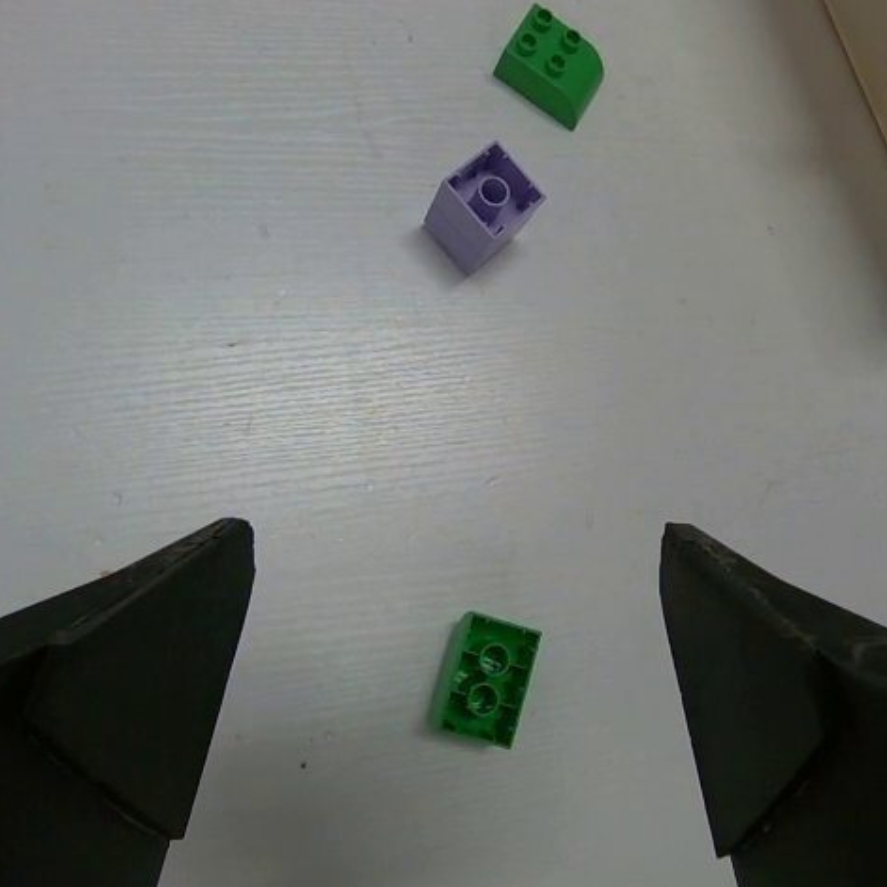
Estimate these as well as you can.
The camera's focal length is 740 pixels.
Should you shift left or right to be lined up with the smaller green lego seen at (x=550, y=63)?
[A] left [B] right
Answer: [B]
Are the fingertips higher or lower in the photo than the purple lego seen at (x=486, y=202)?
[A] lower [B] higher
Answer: [A]
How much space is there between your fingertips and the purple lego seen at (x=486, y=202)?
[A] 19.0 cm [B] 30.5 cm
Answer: [A]
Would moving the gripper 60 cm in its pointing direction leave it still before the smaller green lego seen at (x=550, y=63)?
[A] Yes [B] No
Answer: [B]
